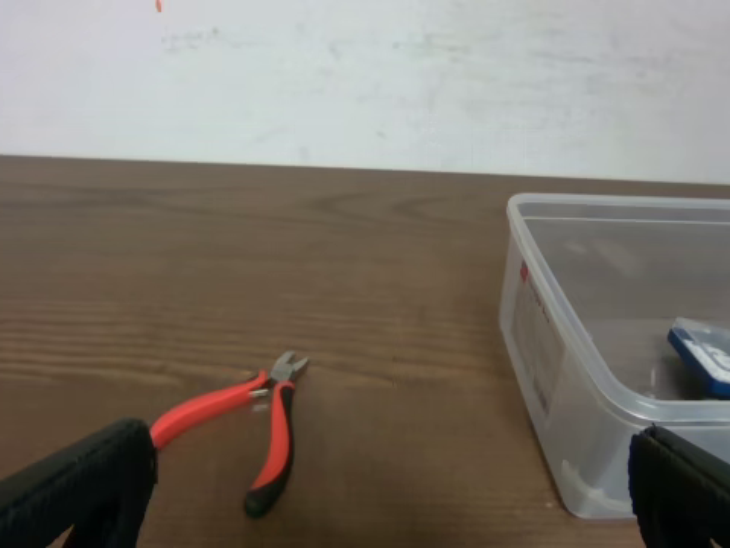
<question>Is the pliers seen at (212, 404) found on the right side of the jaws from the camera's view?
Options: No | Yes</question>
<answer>No</answer>
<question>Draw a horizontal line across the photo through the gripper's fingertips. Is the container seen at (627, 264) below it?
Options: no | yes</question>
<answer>no</answer>
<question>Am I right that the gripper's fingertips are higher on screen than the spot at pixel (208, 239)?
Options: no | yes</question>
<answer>no</answer>
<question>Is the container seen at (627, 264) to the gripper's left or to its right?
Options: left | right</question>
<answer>right</answer>
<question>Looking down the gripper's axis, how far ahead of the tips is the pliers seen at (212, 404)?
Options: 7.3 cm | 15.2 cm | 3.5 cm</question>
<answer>15.2 cm</answer>
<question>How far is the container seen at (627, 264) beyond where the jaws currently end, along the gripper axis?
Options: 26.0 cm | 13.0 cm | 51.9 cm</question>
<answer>26.0 cm</answer>
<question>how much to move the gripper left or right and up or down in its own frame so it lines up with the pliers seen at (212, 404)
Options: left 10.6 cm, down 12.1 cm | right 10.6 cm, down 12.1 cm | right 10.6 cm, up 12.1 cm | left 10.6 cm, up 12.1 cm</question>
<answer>left 10.6 cm, down 12.1 cm</answer>
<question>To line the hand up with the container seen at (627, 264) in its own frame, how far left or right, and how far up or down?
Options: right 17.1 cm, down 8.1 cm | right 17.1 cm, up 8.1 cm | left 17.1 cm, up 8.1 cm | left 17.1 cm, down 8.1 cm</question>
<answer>right 17.1 cm, down 8.1 cm</answer>
